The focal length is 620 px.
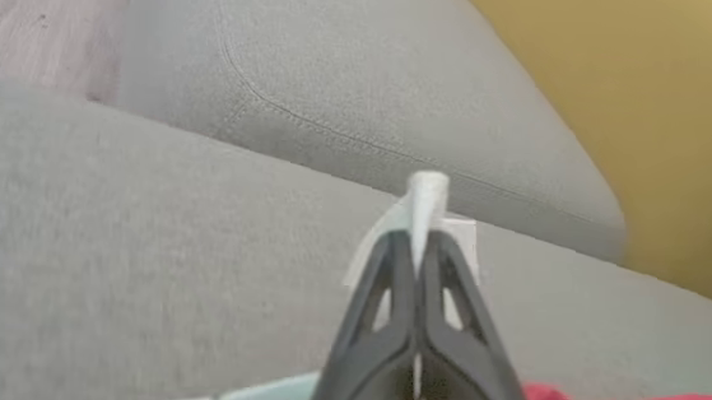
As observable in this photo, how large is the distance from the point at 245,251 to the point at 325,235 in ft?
0.181

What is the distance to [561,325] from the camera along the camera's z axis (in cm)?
37.5

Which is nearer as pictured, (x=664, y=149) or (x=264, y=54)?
(x=264, y=54)

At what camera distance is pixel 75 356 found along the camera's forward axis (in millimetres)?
208

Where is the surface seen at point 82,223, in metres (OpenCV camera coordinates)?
(-0.108, 0.009, 0.257)

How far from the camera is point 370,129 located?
0.557m

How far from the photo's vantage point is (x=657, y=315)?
0.482 meters

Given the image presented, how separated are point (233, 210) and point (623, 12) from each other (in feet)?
2.735

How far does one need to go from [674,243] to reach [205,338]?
27.40 inches

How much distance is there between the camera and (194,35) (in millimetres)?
593

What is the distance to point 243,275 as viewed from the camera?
0.274 meters

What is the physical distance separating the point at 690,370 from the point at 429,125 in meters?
0.313

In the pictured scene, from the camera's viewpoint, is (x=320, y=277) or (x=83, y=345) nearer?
(x=83, y=345)

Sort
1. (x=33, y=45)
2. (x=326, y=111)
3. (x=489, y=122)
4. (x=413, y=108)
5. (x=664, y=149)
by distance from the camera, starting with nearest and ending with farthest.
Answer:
(x=326, y=111), (x=413, y=108), (x=489, y=122), (x=664, y=149), (x=33, y=45)

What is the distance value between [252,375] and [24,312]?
0.257ft

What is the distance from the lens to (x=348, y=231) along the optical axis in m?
0.348

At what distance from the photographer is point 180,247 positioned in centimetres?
27.0

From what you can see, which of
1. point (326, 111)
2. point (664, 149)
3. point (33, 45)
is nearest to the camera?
point (326, 111)

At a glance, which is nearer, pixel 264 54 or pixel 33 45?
pixel 264 54

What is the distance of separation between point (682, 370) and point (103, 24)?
42.12 inches

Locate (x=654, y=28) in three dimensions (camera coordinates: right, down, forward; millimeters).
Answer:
(434, -251, 871)

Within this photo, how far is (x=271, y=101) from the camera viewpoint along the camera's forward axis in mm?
525

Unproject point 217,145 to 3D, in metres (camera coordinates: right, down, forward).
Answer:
(-0.079, -0.031, 0.365)
